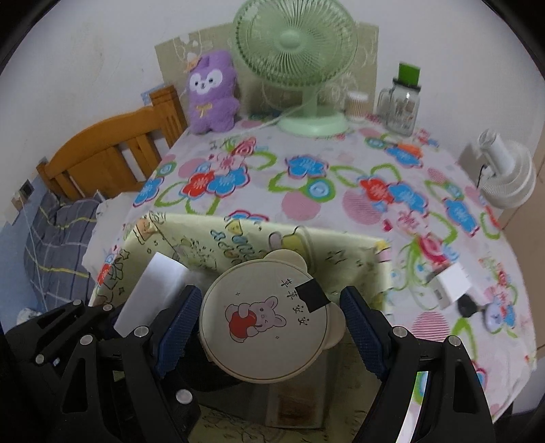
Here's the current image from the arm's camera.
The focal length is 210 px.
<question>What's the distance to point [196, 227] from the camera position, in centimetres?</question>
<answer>Somewhere near 15.1 centimetres.</answer>
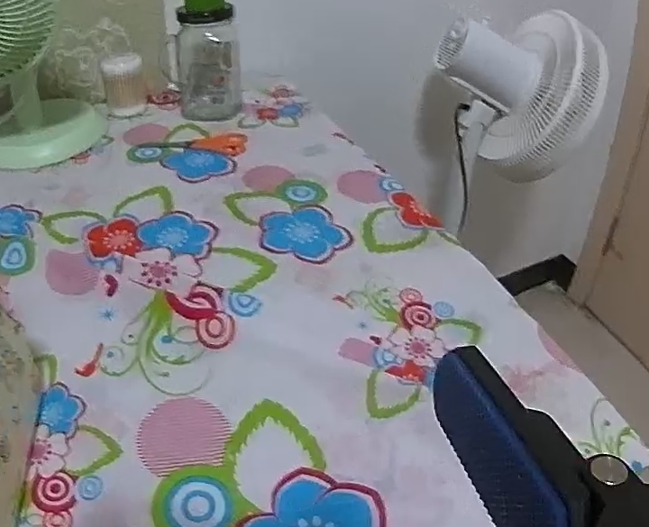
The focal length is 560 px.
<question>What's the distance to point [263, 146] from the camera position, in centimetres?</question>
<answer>Somewhere near 61.4 centimetres.</answer>
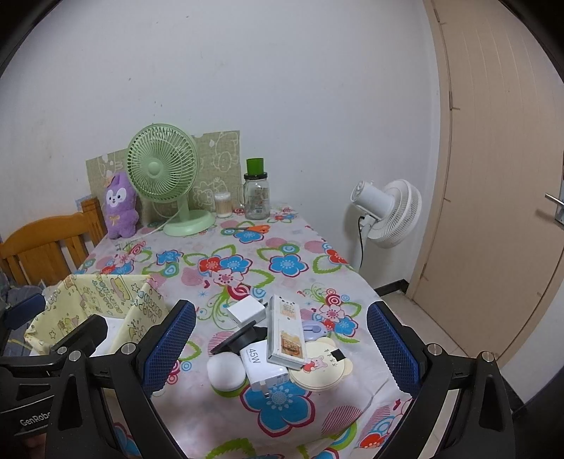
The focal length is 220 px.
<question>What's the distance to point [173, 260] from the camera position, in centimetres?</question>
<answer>Somewhere near 46.6 centimetres.</answer>
